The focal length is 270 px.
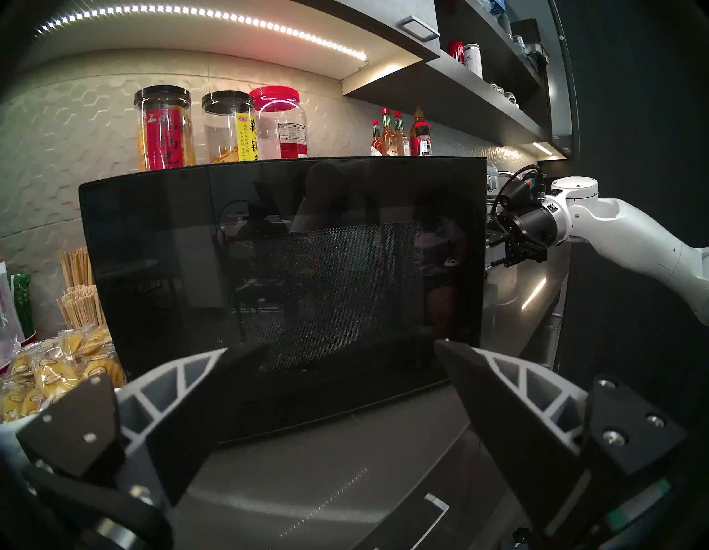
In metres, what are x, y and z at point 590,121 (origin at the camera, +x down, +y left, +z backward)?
(-0.398, -0.622, -0.566)

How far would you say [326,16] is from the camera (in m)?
0.456

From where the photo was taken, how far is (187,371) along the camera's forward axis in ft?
0.257

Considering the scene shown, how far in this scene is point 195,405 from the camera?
0.072 metres

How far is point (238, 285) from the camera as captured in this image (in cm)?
25.2

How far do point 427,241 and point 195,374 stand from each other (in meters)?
0.270

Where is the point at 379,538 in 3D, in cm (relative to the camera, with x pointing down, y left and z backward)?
(24.0, -2.5, -20.4)

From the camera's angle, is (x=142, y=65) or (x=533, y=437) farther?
(x=142, y=65)

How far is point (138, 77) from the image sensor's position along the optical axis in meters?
0.456

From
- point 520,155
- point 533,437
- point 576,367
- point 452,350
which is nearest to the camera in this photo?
point 533,437

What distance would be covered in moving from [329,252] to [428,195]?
0.124 meters

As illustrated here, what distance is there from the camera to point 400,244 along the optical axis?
293mm

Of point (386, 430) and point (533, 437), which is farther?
point (386, 430)

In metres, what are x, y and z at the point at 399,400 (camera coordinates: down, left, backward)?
(0.171, -0.064, -0.353)

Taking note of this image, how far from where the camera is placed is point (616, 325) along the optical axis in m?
0.633

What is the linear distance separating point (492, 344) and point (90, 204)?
572 millimetres

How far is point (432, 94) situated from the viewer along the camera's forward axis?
854 millimetres

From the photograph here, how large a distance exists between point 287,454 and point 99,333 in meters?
0.304

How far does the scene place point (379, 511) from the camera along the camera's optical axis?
0.210m

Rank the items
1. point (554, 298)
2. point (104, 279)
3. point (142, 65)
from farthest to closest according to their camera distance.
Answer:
point (554, 298), point (142, 65), point (104, 279)

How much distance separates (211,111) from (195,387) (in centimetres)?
53.8

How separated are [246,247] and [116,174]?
0.480 m

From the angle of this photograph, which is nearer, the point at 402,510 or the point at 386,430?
the point at 402,510
